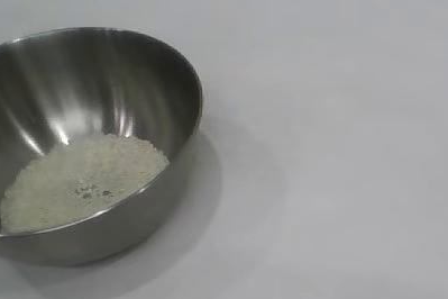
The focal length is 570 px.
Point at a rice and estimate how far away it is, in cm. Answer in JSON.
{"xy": [81, 177], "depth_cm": 46.1}
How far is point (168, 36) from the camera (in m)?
0.594
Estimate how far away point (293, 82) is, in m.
0.540
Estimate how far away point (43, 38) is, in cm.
46.0
